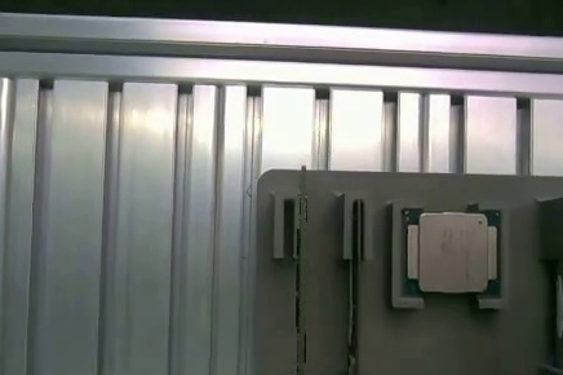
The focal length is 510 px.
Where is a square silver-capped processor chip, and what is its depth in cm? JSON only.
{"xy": [452, 243], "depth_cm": 27.3}
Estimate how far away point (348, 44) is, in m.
0.30
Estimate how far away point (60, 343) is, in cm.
28.5
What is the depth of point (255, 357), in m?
0.29
